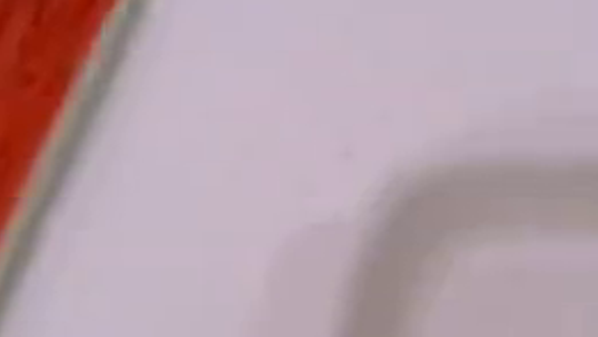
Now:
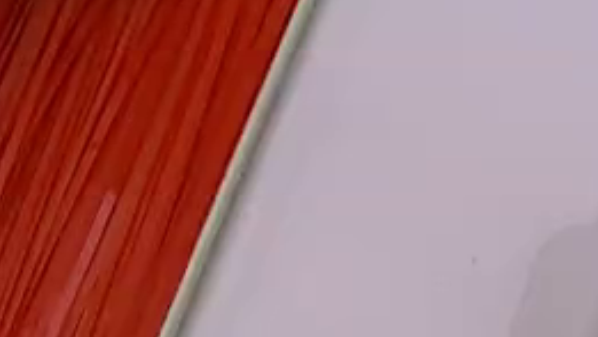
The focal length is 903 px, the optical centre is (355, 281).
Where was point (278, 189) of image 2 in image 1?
[52, 269]
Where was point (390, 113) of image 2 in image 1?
[157, 188]
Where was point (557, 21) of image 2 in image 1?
[303, 92]
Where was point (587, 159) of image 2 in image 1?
[338, 197]
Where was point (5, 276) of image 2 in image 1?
out of view
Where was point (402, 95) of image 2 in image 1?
[167, 171]
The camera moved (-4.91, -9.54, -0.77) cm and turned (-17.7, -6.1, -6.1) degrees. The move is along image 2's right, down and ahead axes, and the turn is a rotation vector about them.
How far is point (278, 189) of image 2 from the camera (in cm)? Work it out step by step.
In image 1: (52, 269)
Lens distortion: small
Without the rotation = (52, 269) rotated by (17.7, 6.1, 6.1) degrees = (160, -44)
Disparity in y = -44 - 189 = -233 px
Pixels from centre = -44 - 281 = -325 px
Depth = (focal length · move down - pixels from centre · move ahead) / disparity = (903 · (-9.54) - (-325) · (-0.77)) / (-233) = (-8614.62 - 250.25) / (-233) = -8864.87 / (-233) = 38.0 cm
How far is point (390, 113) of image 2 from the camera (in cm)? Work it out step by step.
In image 1: (157, 188)
Lens distortion: small
Without the rotation = (157, 188) rotated by (17.7, 6.1, 6.1) degrees = (271, -126)
Disparity in y = -126 - 113 = -239 px
Pixels from centre = -126 - 281 = -407 px
Depth = (focal length · move down - pixels from centre · move ahead) / disparity = (903 · (-9.54) - (-407) · (-0.77)) / (-239) = (-8614.62 - 313.39) / (-239) = -8928.01 / (-239) = 37.4 cm
